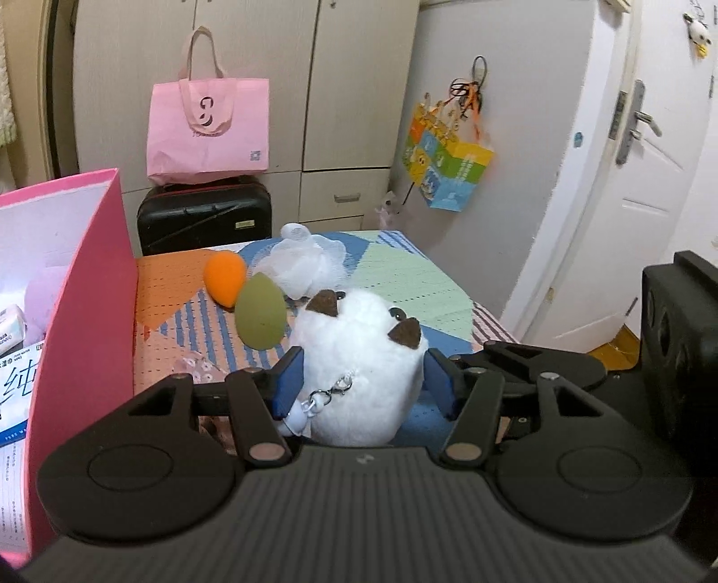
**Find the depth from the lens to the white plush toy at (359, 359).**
5.6 in.

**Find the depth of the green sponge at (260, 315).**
9.1 in.

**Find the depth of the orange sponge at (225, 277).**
10.2 in.

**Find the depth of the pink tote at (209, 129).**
27.7 in.

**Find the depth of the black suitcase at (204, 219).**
28.7 in.

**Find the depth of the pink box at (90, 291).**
5.2 in.

